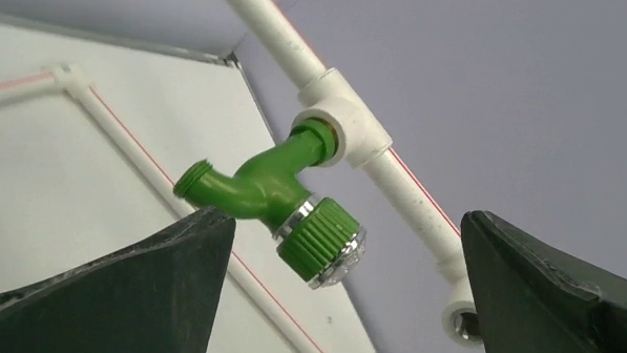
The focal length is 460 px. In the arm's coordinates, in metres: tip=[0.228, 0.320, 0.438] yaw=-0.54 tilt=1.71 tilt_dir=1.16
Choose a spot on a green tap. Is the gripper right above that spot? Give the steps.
Green tap: pixel (318, 232)
Spot straight below the gripper: below the picture
Offset right in the picture ≈ 0.021 m
Offset up in the picture ≈ 0.031 m
Picture right, in the arm's axes = (cos(yaw), sin(yaw)) = (cos(-0.54), sin(-0.54)) = (0.858, -0.514)
Picture up, in the arm's axes = (-sin(yaw), cos(yaw)) = (0.514, 0.858)
Move = offset right · picture right + offset up · picture up = 0.021 · (0.858, -0.514) + 0.031 · (0.514, 0.858) = (0.034, 0.016) m
Target = tip + move = (0.228, 0.320) + (0.034, 0.016) = (0.262, 0.336) m
Distance to move = √(0.034² + 0.016²) = 0.038 m
Lined up (within 0.02 m)? 0.038 ≥ 0.02, so no
